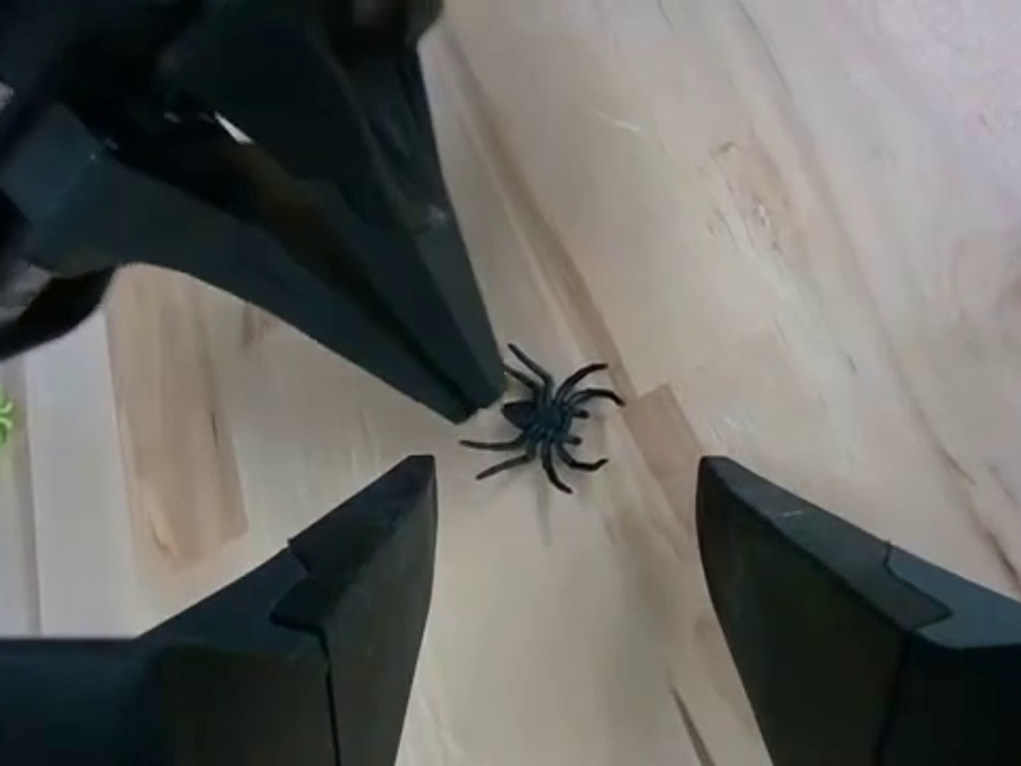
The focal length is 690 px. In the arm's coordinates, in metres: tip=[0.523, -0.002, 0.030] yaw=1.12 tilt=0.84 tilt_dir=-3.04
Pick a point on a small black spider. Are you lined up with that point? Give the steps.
Small black spider: at (543, 415)
Spot straight below the gripper: (637, 512)
Gap right in the picture ≈ -0.018 m
Gap up in the picture ≈ 0.020 m
Picture right, in the arm's axes = (cos(yaw), sin(yaw)) = (cos(1.12), sin(1.12)) = (0.436, 0.900)
Picture up, in the arm's axes = (-sin(yaw), cos(yaw)) = (-0.900, 0.436)
Move = gap right × picture right + gap up × picture up = -0.018 × (0.436, 0.900) + 0.020 × (-0.900, 0.436) = (-0.026, -0.007) m
Target = tip + move = (0.523, -0.002) + (-0.026, -0.007) = (0.497, -0.009) m
Length of the move = √((-0.026)² + (-0.007)²) = 0.027 m
Lined up (within 0.02 m)? 0.027 ≥ 0.02, so no
